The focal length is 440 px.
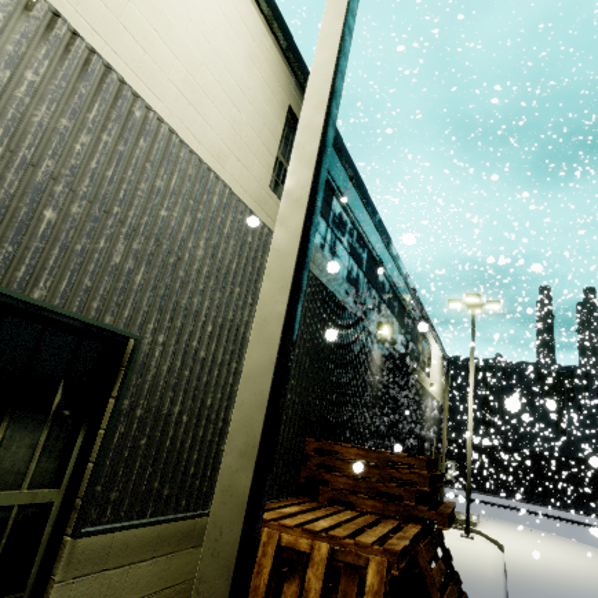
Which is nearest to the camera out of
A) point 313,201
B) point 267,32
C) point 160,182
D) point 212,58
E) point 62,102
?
point 313,201

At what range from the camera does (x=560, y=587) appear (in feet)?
37.9

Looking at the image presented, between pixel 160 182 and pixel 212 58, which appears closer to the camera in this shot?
pixel 160 182

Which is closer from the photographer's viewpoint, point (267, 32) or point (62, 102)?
point (62, 102)

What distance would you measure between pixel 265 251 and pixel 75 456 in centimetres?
319

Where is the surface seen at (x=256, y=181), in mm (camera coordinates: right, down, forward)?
(-540, -1576, 5740)

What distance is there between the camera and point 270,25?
5.77 metres

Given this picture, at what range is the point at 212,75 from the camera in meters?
4.77

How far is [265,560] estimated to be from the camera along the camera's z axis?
4.93 m

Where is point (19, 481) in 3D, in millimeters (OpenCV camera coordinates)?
(-1943, 1253, 3456)

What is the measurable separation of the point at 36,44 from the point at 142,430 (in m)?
3.20

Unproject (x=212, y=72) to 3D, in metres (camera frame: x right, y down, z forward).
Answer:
(-0.95, -2.54, 4.77)

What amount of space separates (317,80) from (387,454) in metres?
5.81

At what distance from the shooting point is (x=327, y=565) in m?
4.86

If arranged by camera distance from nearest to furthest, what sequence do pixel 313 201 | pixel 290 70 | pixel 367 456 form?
pixel 313 201 < pixel 290 70 < pixel 367 456

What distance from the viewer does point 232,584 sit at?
6.44 feet

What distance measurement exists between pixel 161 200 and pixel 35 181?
1215 mm

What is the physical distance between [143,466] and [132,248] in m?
1.97

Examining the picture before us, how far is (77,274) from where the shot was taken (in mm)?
3521

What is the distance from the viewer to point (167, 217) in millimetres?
4323

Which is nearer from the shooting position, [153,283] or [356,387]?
[153,283]

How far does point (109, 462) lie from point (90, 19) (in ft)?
11.7

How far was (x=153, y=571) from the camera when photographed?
14.9ft
